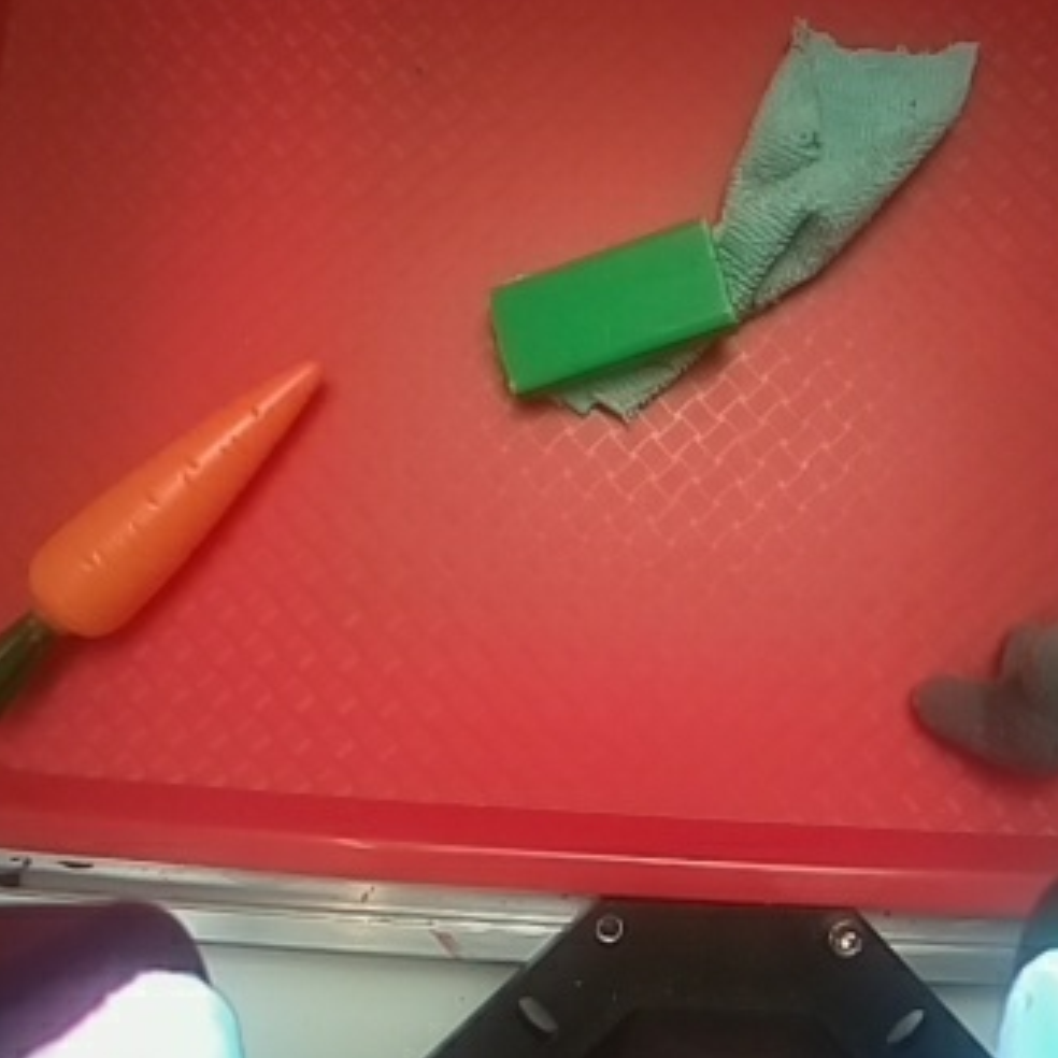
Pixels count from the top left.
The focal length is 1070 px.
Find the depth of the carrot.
28.5cm.
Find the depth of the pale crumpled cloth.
29.8cm.
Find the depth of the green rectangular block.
28.7cm.
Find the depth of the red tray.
29.5cm.
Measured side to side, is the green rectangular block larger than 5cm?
No.
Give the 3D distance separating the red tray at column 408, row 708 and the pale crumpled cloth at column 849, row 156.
19.9cm.
